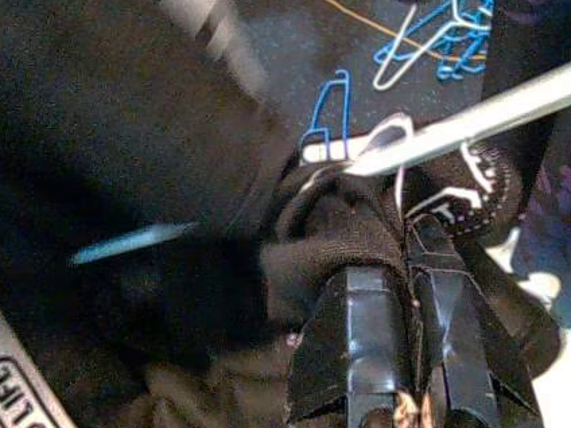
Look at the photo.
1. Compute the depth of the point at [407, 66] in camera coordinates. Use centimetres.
88.2 cm
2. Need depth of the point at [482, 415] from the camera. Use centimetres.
6.2 cm
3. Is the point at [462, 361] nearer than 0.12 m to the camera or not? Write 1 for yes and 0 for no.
1
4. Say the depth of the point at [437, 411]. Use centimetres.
6.5 cm
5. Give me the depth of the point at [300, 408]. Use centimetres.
7.4 cm
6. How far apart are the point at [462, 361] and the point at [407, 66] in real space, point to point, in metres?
0.876 m
